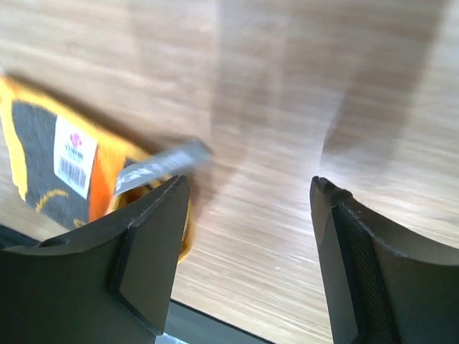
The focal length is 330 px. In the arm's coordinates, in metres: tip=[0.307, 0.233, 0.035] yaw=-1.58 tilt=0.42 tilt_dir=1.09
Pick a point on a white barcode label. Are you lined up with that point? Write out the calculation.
White barcode label: at (76, 146)
Spot straight below the gripper: (266, 147)
Gap right in the image ≈ -0.121 m
Gap up in the image ≈ -0.026 m
Image right, in the arm's axes = (cos(yaw), sin(yaw)) = (cos(-1.58), sin(-1.58)) = (-0.009, -1.000)
Image up, in the arm's axes = (-sin(yaw), cos(yaw)) = (1.000, -0.009)
Move = gap right × image right + gap up × image up = -0.121 × (-0.009, -1.000) + (-0.026) × (1.000, -0.009) = (-0.025, 0.121) m
New position = tip + move = (0.307, 0.233) + (-0.025, 0.121) = (0.282, 0.354) m
Distance to move = √((-0.025)² + 0.121²) = 0.124 m
Lined up (within 0.02 m)? 0.124 ≥ 0.02, so no
